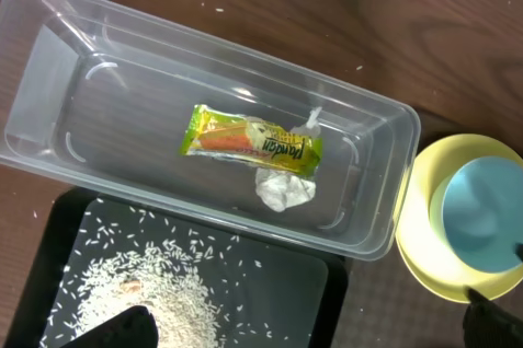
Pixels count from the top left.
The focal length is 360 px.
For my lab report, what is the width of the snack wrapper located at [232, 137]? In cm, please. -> 4.3 centimeters
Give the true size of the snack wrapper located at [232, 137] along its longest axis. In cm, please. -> It comes to about 13.5 centimeters.
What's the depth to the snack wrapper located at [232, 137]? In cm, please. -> 33.9 centimeters, roughly.
